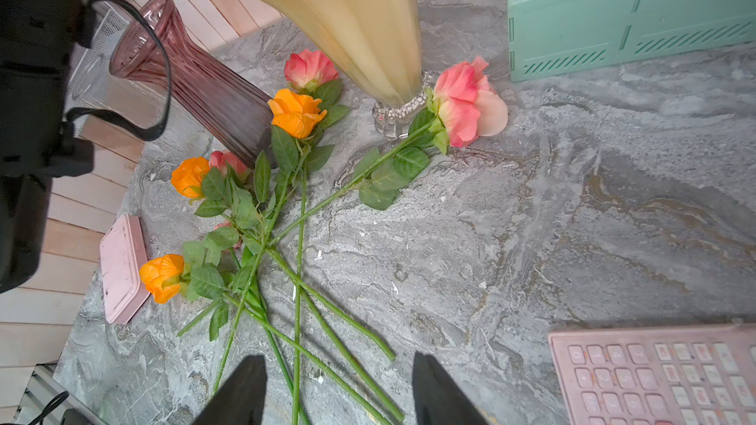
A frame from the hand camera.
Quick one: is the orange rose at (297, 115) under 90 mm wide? yep
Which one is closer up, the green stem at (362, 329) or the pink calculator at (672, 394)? the pink calculator
